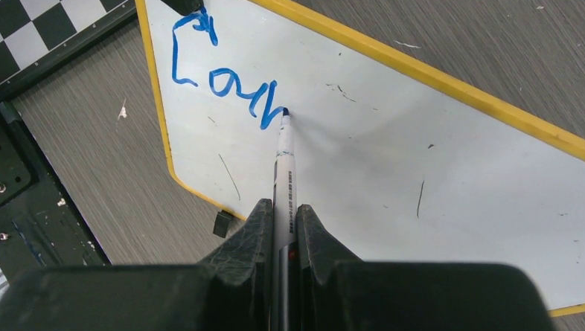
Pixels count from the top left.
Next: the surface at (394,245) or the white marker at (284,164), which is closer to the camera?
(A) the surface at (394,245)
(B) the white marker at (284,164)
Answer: B
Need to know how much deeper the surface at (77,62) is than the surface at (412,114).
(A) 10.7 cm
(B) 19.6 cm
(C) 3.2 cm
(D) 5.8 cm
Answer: B
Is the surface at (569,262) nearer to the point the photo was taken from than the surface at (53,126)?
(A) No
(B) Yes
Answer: B
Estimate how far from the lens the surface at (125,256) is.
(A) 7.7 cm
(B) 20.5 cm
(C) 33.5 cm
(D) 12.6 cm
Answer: C
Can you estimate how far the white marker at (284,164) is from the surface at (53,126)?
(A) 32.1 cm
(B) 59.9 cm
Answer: A
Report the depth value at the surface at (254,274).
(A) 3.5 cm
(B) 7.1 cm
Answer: B
